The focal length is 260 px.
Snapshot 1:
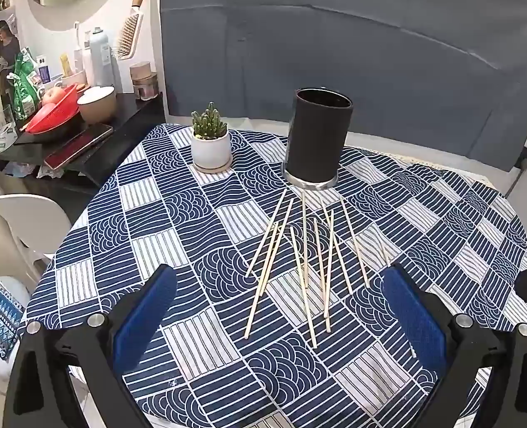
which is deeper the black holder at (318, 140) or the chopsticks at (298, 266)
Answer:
The black holder
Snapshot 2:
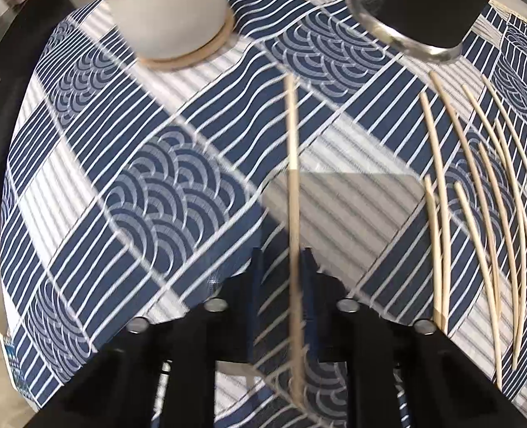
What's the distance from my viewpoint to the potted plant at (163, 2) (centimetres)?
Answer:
~10.6 cm
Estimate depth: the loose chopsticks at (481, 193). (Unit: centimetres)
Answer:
~13.7 cm
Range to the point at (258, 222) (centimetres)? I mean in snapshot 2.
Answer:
~14.5 cm
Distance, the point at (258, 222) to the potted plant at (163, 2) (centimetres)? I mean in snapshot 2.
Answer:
~14.8 cm
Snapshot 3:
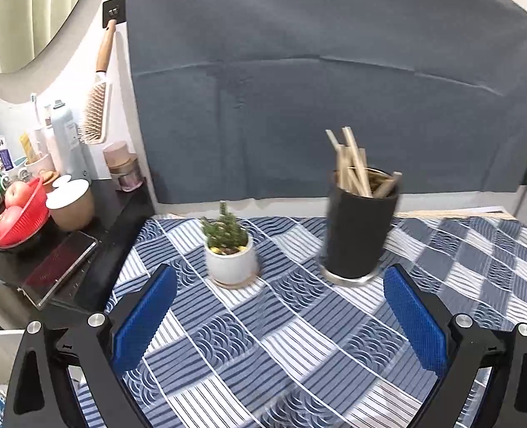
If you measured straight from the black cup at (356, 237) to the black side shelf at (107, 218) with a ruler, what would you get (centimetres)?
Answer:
~44.1 cm
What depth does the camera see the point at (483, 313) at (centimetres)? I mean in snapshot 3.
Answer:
~29.3 cm
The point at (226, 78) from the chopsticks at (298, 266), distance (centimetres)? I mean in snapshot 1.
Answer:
~49.7 cm
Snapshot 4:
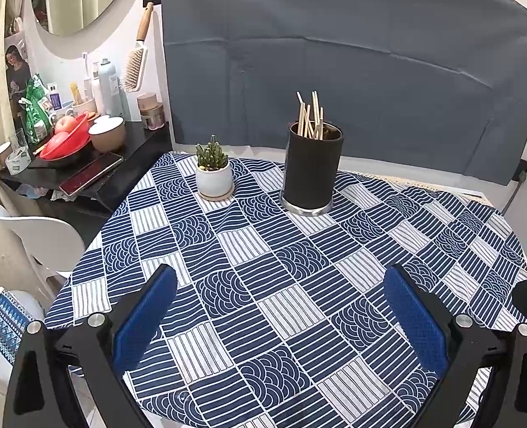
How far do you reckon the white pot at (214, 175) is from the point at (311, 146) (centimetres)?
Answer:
~19.8 cm
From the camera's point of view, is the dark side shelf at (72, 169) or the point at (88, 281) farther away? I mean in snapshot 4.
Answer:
The dark side shelf at (72, 169)
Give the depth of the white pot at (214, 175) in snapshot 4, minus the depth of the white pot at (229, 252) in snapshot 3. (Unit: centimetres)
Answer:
13.3 cm
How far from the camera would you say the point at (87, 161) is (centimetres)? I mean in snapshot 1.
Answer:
~40.6 cm
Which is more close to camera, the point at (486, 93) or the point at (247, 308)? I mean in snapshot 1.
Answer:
The point at (247, 308)
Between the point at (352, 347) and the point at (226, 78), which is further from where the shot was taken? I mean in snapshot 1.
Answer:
The point at (226, 78)
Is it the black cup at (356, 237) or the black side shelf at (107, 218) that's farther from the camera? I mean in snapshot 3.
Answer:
The black side shelf
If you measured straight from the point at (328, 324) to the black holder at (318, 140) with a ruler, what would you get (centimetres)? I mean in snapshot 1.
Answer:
~28.7 cm
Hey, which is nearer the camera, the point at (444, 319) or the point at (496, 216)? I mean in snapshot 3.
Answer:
The point at (444, 319)
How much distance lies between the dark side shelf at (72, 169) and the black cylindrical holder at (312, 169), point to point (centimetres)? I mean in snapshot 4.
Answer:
~57.8 cm
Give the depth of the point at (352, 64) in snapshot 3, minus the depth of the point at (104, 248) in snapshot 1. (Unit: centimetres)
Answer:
6.2 cm
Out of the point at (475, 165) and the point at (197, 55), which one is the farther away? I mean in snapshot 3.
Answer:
The point at (475, 165)
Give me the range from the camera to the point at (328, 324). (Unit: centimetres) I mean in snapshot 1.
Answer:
~29.3 cm
